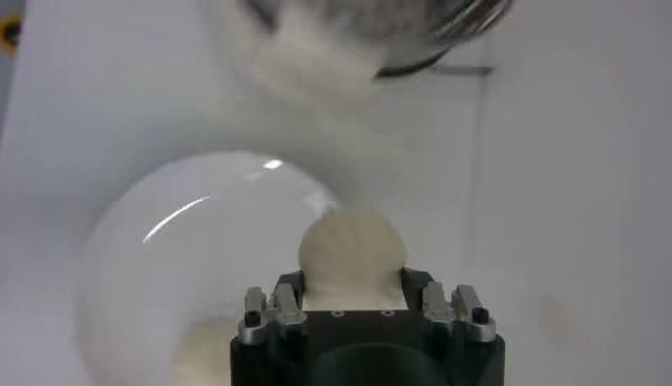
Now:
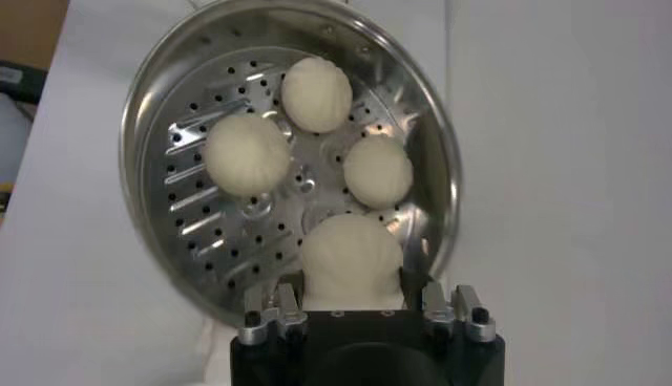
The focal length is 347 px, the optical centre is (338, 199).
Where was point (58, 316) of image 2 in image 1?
[99, 73]
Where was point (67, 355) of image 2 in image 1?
[110, 113]
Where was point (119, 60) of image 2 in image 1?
out of view
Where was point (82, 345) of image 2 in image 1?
[124, 107]
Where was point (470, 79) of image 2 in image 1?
out of view
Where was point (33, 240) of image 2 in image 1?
out of view
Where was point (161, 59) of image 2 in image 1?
out of view
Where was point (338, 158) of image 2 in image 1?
out of view
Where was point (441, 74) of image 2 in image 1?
out of view
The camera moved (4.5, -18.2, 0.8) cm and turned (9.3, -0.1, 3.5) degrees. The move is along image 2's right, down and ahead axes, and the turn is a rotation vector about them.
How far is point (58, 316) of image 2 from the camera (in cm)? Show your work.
Match in image 1: (99, 73)
Lens distortion: small
Without the rotation = (99, 73) rotated by (-9.3, 0.1, -3.5) degrees = (104, 148)
Disparity in y = 148 - 316 = -168 px
Pixels from centre = 148 - 199 = -51 px
Depth = (focal length * move down - pixels from centre * move ahead) / disparity = (347 * (-18.2) - (-51) * 0.8) / (-168) = (-6315.4 - (-40.8)) / (-168) = -6274.6 / (-168) = 37.3 cm
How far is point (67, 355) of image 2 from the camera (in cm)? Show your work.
Match in image 1: (110, 113)
Lens distortion: small
Without the rotation = (110, 113) rotated by (-9.3, 0.1, -3.5) degrees = (113, 185)
Disparity in y = 185 - 355 = -170 px
Pixels from centre = 185 - 199 = -14 px
Depth = (focal length * move down - pixels from centre * move ahead) / disparity = (347 * (-18.2) - (-14) * 0.8) / (-170) = (-6315.4 - (-11.2)) / (-170) = -6304.2 / (-170) = 37.1 cm
